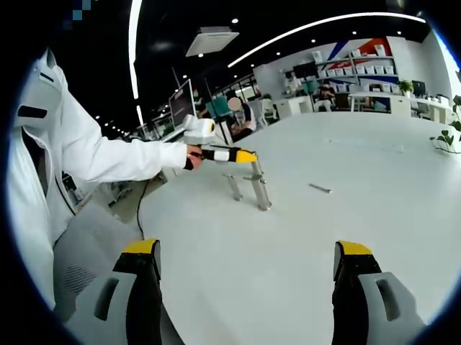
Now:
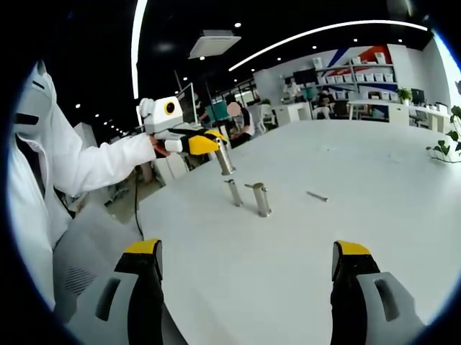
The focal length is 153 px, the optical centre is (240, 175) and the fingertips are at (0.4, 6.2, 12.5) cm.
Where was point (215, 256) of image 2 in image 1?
[213, 253]
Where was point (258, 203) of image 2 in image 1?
[258, 195]
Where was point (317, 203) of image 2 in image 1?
[319, 195]
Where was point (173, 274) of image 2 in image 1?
[173, 272]
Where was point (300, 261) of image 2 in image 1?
[301, 258]
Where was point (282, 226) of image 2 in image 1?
[283, 219]
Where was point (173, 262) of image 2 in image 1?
[174, 260]
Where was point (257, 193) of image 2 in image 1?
[256, 186]
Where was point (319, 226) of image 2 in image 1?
[321, 219]
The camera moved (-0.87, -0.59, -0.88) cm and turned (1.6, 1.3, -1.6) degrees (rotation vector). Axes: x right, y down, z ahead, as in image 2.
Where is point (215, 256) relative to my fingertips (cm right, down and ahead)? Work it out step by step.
Match in image 1: (213, 253)
Lens distortion: too large to triangulate
Depth: about 22.2 cm
Right of the camera: about -4.2 cm
Down from the camera: about 13.3 cm
From the fingertips = (right, down, depth) - fingertips = (-4.2, 13.3, 22.2) - (0.4, 6.2, 12.5) = (-4.6, 7.1, 9.7) cm
Between the fingers? no
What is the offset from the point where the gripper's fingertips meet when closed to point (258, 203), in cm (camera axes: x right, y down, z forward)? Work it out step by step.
Match in image 1: (258, 195)
Lens distortion: small
With the camera's turn undone = (258, 195) rotated by (-1.6, -1.3, 1.6) degrees = (254, 200)
Disparity in x = 254 - 258 = -4 px, too small to triangulate
Depth: about 27.1 cm
Right of the camera = (x - centre x) * depth / focal length = (258 - 240) * 27.1 / 153 = 3.2 cm
Down from the camera = (y - centre y) * depth / focal length = (203 - 175) * 27.1 / 153 = 5.0 cm
From the fingertips = (right, down, depth) - fingertips = (3.2, 5.0, 27.1) - (0.4, 6.2, 12.5) = (2.8, -1.2, 14.6) cm
Between the fingers? no
